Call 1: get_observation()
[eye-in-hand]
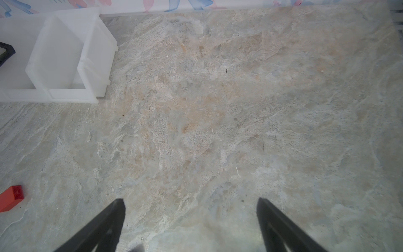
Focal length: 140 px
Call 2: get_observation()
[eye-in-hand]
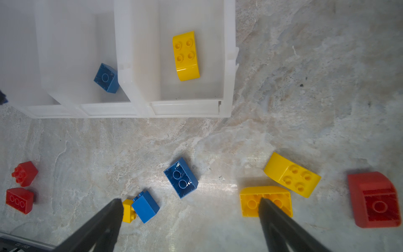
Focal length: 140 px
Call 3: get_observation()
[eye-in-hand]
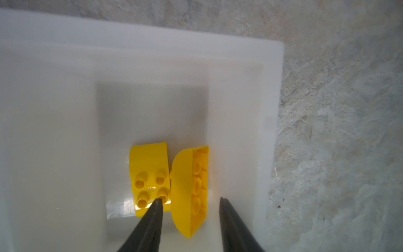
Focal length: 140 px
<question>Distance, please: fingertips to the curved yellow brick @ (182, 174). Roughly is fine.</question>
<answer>25 mm</answer>
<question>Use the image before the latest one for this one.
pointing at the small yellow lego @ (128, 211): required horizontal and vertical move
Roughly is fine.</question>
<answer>left by 110 mm, down by 151 mm</answer>
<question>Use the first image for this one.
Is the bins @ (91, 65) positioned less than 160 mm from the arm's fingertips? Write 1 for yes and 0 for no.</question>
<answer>0</answer>
